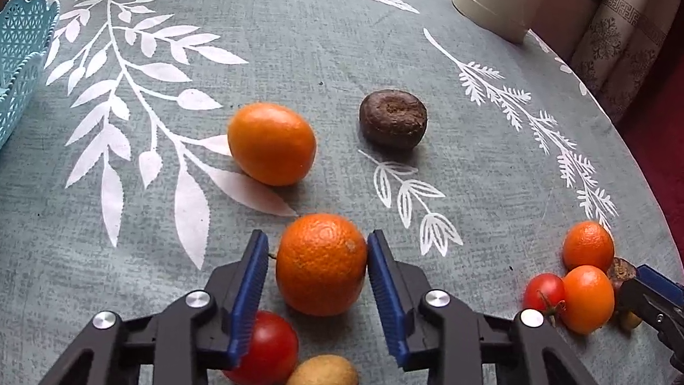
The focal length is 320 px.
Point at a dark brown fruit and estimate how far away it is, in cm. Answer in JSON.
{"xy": [391, 117], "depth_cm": 17.9}
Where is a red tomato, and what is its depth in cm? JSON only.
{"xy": [270, 359], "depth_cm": 8.7}
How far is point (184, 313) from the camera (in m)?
0.068
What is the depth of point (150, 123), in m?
0.170
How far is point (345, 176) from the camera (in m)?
0.171
